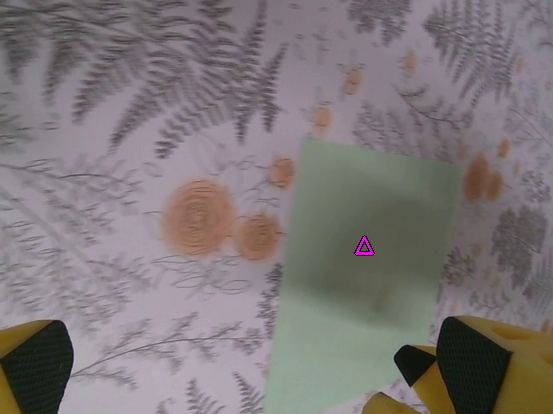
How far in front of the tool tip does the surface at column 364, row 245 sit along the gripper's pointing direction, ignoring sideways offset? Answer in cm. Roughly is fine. 16 centimetres
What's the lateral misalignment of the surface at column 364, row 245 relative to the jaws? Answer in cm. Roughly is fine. right by 8 centimetres
